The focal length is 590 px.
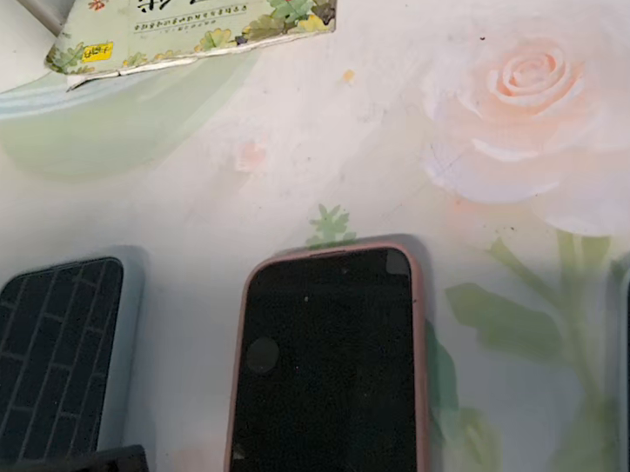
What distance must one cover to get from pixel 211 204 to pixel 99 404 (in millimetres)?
92

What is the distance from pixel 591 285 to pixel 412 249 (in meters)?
0.070

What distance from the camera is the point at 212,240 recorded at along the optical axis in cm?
28.0

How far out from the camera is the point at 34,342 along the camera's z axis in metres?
0.284

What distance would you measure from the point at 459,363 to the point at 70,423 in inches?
6.32

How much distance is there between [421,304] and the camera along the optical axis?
0.220 m

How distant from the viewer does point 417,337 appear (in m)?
0.212

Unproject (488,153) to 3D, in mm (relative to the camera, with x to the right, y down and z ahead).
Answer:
(75, -33, 242)

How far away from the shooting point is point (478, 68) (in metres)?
0.261

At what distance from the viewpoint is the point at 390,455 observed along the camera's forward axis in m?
0.204

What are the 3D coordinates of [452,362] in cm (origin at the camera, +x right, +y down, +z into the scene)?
(5.2, 4.3, 21.5)

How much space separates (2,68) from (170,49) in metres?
0.113

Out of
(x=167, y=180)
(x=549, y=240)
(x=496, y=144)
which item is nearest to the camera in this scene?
(x=549, y=240)

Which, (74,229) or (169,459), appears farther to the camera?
(74,229)

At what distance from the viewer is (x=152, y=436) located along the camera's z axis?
0.253 meters

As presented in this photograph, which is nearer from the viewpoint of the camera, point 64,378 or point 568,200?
point 568,200

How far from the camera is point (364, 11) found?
0.302 m

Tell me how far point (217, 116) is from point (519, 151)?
0.518 ft

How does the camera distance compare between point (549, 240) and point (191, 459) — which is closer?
point (549, 240)

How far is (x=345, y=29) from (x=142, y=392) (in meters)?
0.188

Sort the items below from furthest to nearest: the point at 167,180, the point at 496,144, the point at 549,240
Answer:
1. the point at 167,180
2. the point at 496,144
3. the point at 549,240

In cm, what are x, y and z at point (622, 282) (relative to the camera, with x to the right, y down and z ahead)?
(10.6, 1.5, 19.2)

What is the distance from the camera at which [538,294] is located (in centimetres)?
21.2
